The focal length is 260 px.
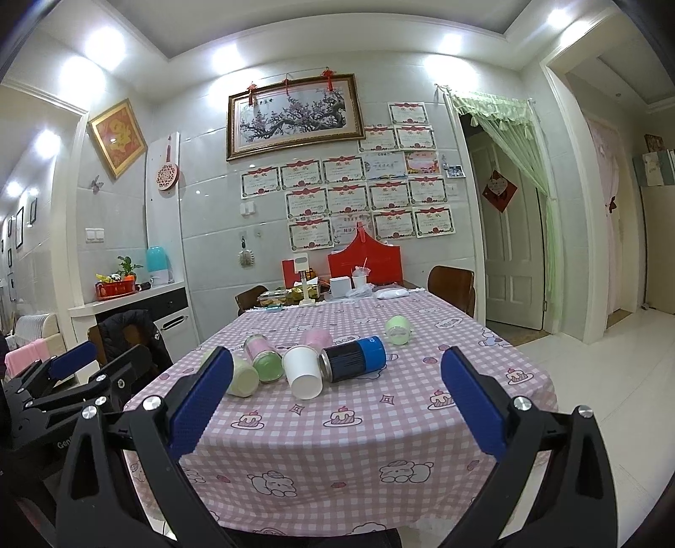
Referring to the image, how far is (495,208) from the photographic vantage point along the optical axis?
2.184 metres

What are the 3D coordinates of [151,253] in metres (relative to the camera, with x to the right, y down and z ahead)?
(-1.333, -0.162, 1.530)

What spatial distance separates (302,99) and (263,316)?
4.981ft

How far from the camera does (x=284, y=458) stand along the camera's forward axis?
29.1 cm

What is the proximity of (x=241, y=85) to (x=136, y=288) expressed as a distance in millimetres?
1680

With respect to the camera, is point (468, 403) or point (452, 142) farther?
point (452, 142)

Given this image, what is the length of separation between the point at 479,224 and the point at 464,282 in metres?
0.880

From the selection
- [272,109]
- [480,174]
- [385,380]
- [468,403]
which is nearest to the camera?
[468,403]

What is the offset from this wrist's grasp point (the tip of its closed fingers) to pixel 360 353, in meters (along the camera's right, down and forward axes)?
(0.041, 0.103, 0.319)

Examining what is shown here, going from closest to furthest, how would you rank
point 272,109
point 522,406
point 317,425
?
1. point 522,406
2. point 317,425
3. point 272,109

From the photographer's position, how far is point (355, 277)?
4.208 feet

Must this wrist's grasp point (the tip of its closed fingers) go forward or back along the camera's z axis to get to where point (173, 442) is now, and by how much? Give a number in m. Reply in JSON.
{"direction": "back", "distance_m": 0.072}

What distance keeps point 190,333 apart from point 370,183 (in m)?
1.637

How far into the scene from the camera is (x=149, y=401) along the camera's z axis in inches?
2.44

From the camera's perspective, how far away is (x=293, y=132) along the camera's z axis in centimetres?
157.6

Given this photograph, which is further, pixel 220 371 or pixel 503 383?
pixel 503 383

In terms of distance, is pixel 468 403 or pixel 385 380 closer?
pixel 468 403

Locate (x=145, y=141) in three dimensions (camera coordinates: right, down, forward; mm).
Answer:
(-1597, -1121, 1529)

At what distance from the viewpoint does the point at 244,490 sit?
12.22 inches

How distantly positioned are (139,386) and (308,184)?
1.570m

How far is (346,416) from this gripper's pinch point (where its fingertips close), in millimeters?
273

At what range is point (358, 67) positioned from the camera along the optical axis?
1.517 metres

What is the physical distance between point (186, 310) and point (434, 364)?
1.747 meters

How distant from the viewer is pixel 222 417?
35.0cm

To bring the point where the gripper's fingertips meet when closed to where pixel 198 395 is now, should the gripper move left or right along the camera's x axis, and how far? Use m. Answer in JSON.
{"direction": "left", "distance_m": 0.051}

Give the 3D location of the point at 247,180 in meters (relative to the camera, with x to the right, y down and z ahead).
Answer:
(-0.607, -0.651, 1.625)

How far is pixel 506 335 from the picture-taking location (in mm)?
1982
